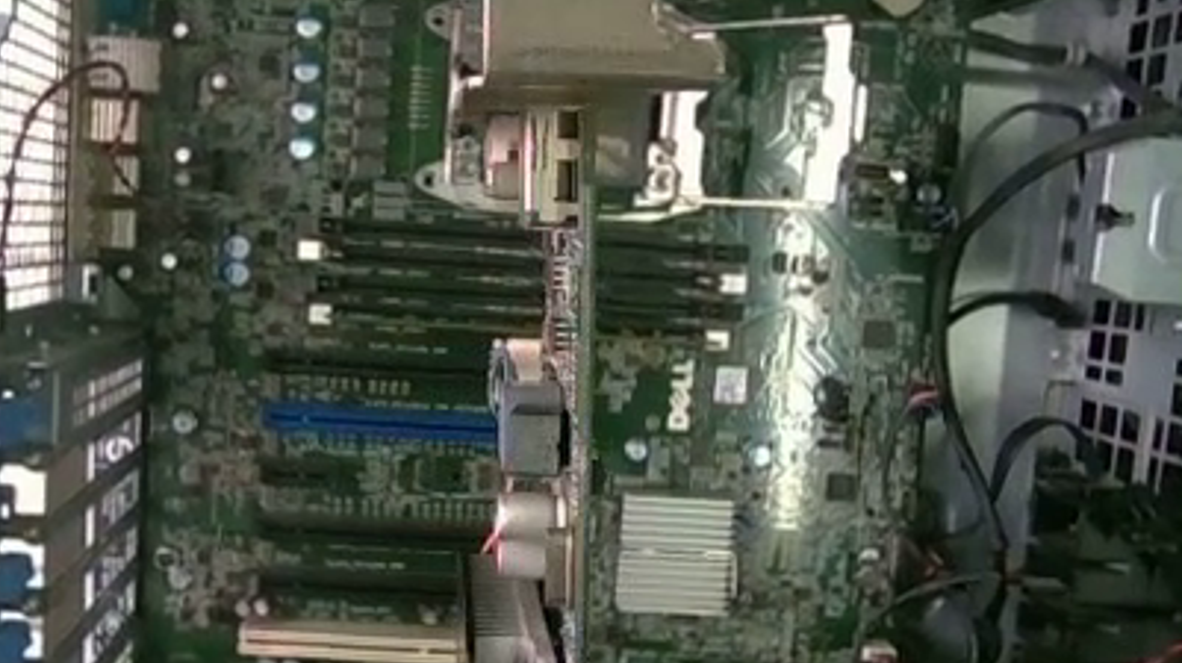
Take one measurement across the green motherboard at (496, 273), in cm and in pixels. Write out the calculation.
True span ≈ 28.7 cm
Opposite edges: (132, 284), (924, 261)
Apparent span = √((924 − 132)² + (284 − 261)²) = 792 px
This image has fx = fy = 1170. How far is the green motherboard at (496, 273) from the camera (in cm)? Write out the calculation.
Distance = focal length × true span ÷ apparent span = 1170 × 28.7 ÷ 792 = 42.4 cm
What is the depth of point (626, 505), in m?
0.426
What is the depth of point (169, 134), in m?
0.405
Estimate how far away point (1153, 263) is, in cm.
34.4
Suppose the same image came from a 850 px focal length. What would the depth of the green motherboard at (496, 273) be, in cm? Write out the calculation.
Distance = focal length × true span ÷ apparent span = 850 × 28.7 ÷ 792 = 30.8 cm
